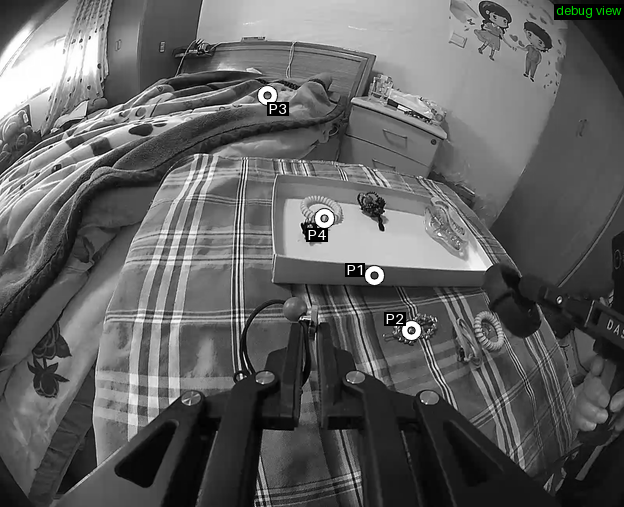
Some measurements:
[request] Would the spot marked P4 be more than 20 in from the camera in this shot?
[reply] no
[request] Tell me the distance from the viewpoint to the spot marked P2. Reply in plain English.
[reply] 8.0 in from the camera.
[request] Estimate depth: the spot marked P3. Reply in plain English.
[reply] Its depth is about 33.6 in.
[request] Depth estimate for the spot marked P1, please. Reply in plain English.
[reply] Close to 8.5 in.
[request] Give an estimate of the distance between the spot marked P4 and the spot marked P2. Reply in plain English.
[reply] Somewhere around 6.2 in.
